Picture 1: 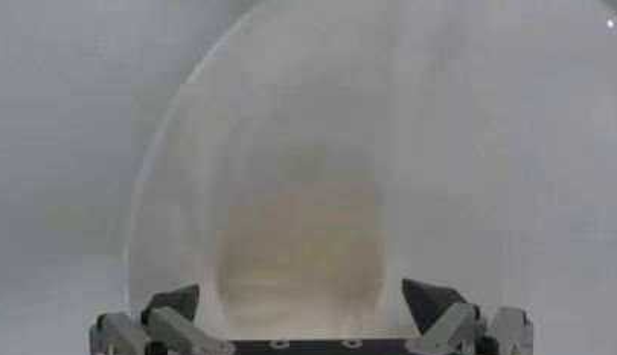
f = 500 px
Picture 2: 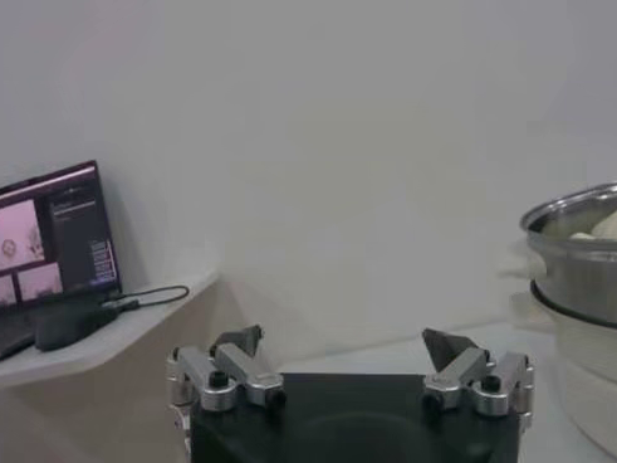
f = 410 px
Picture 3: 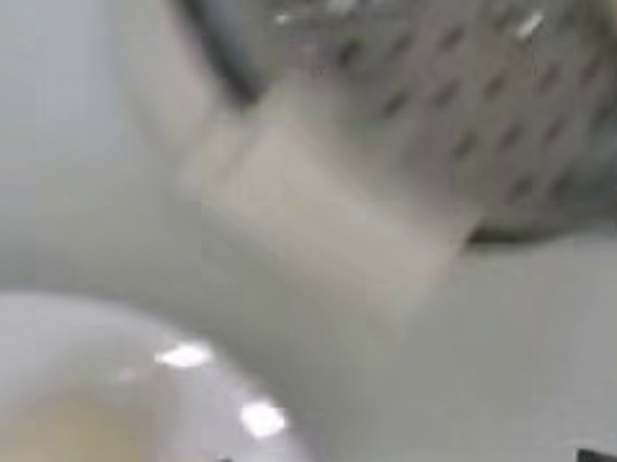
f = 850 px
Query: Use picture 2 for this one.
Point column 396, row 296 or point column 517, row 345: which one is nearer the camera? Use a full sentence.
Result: For point column 396, row 296 versus point column 517, row 345, closer to the camera is point column 517, row 345.
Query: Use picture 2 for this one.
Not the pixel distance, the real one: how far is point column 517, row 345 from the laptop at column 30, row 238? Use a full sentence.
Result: Between point column 517, row 345 and the laptop at column 30, row 238, the distance is 905 millimetres.
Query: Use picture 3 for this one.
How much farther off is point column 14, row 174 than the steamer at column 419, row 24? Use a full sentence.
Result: The depth offset of point column 14, row 174 relative to the steamer at column 419, row 24 is 81 millimetres.
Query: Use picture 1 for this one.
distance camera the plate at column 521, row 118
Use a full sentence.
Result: In camera coordinates, the plate at column 521, row 118 has a depth of 275 millimetres.
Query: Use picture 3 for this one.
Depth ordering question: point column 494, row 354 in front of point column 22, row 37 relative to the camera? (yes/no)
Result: no
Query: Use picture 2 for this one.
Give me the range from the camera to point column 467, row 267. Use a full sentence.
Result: The distance between the camera and point column 467, row 267 comes out to 703 millimetres.
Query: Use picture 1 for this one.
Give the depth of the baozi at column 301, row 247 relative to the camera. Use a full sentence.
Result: In camera coordinates, the baozi at column 301, row 247 has a depth of 250 millimetres.
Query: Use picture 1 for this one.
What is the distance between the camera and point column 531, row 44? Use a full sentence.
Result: Along the camera's viewing axis, point column 531, row 44 is 264 millimetres out.
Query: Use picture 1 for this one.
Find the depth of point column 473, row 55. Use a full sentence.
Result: From the lens, point column 473, row 55 is about 262 millimetres away.
